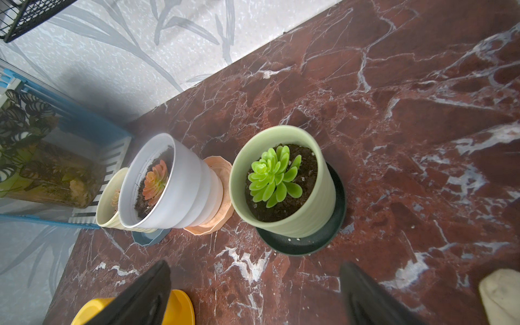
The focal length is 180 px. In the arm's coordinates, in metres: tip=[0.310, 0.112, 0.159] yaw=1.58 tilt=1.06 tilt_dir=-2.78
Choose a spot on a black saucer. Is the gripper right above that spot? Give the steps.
Black saucer: at (288, 245)
Where the gripper would land: (324, 269)
Error right in the image: about -0.040 m
Error up in the image: about 0.025 m
Image right, in the arm's axes = (cos(yaw), sin(yaw)) = (cos(1.58), sin(1.58)) = (-0.009, 1.000)
Image up, in the arm's axes = (-sin(yaw), cos(yaw)) = (-1.000, -0.009)
Move = error right * image right + error up * image up = -0.040 * (-0.009, 1.000) + 0.025 * (-1.000, -0.009) = (-0.025, -0.040) m
Target = tip + move = (0.310, 0.112) + (-0.025, -0.040) = (0.285, 0.072) m
Distance to move = sqrt((-0.025)^2 + (-0.040)^2) = 0.047 m
Lined up (within 0.02 m)? 0.047 >= 0.02, so no
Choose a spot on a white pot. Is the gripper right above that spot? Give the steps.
White pot: at (188, 203)
Where the gripper would land: (324, 269)
Error right in the image: about -0.147 m
Error up in the image: about 0.071 m
Image right, in the arm's axes = (cos(yaw), sin(yaw)) = (cos(1.58), sin(1.58)) = (-0.009, 1.000)
Image up, in the arm's axes = (-sin(yaw), cos(yaw)) = (-1.000, -0.009)
Move = error right * image right + error up * image up = -0.147 * (-0.009, 1.000) + 0.071 * (-1.000, -0.009) = (-0.070, -0.148) m
Target = tip + move = (0.310, 0.112) + (-0.070, -0.148) = (0.240, -0.036) m
Distance to move = sqrt((-0.070)^2 + (-0.148)^2) = 0.164 m
Lined up (within 0.02 m)? 0.164 >= 0.02, so no
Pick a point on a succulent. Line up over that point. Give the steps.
Succulent: at (271, 178)
Where the gripper would land: (324, 269)
Error right in the image: about -0.020 m
Error up in the image: about 0.077 m
Image right, in the arm's axes = (cos(yaw), sin(yaw)) = (cos(1.58), sin(1.58)) = (-0.009, 1.000)
Image up, in the arm's axes = (-sin(yaw), cos(yaw)) = (-1.000, -0.009)
Move = error right * image right + error up * image up = -0.020 * (-0.009, 1.000) + 0.077 * (-1.000, -0.009) = (-0.077, -0.021) m
Target = tip + move = (0.310, 0.112) + (-0.077, -0.021) = (0.233, 0.091) m
Distance to move = sqrt((-0.077)^2 + (-0.021)^2) = 0.080 m
Lined up to begin with (within 0.02 m)? 0.080 >= 0.02, so no
